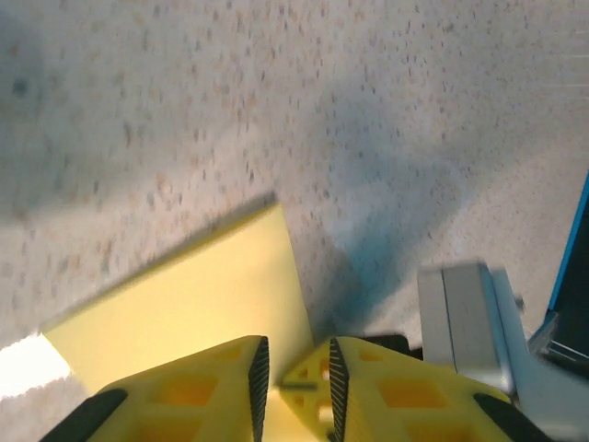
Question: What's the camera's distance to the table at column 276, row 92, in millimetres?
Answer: 140 mm

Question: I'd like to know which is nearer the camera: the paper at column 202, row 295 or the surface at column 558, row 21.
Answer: the paper at column 202, row 295

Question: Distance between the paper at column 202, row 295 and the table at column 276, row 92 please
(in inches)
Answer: 3 in

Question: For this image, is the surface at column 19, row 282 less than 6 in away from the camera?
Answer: yes

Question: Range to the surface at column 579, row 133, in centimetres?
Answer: 41 cm

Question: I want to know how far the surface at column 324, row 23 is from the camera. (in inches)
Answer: 6 in

